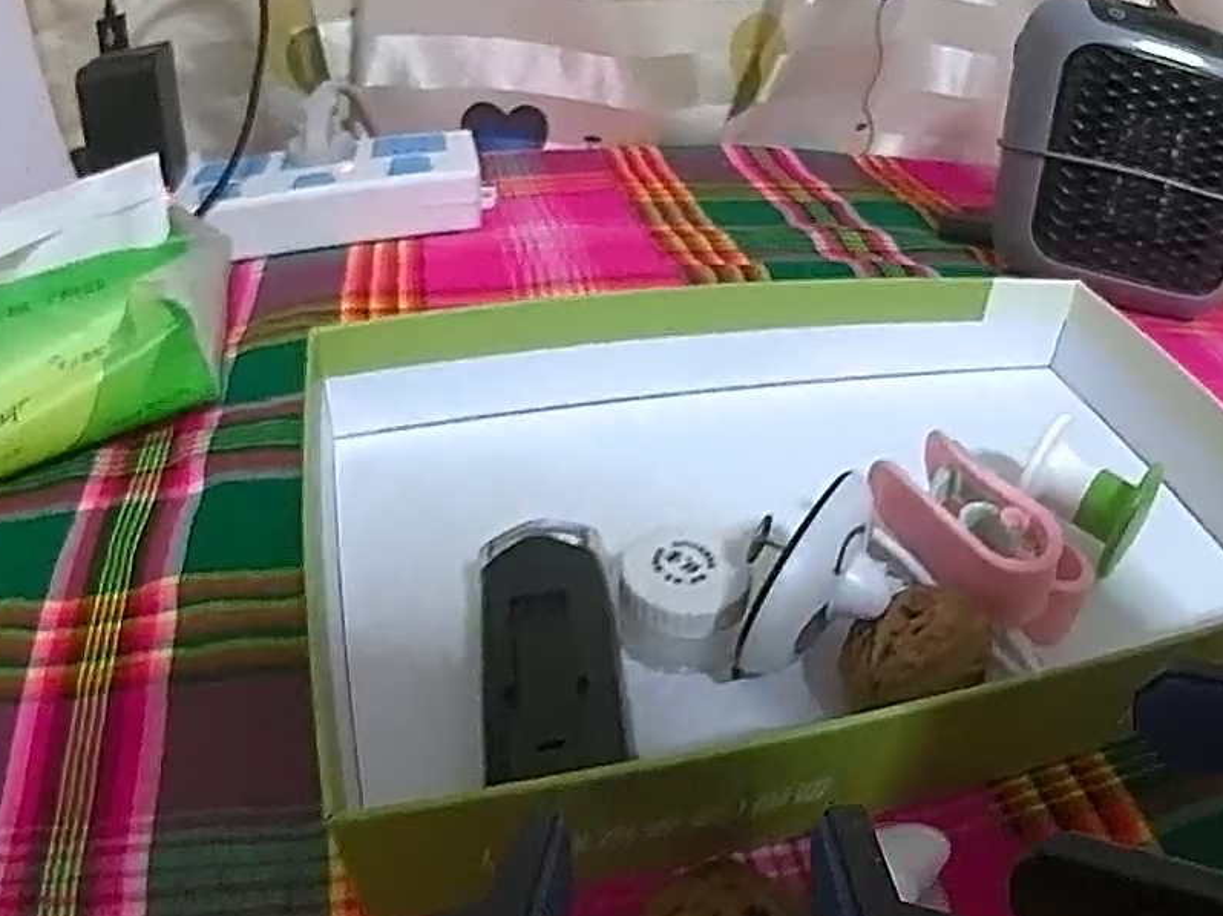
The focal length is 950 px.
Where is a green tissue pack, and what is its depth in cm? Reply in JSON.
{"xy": [23, 353], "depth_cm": 22.0}
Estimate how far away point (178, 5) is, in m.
0.341
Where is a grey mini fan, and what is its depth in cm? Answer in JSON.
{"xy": [1141, 153], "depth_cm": 32.5}
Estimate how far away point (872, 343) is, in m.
0.278
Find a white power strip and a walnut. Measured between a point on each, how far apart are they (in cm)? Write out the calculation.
White power strip: at (351, 183), depth ≈ 34.4 cm
Walnut: at (912, 639), depth ≈ 17.2 cm
Offset in the image plane ≈ 25.2 cm
Depth offset = 34.4 − 17.2 = 17.2 cm
Distance = √(offset in the image plane² + depth offset²) = √(25.2² + 17.2²) = 30.5 cm
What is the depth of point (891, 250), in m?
0.392
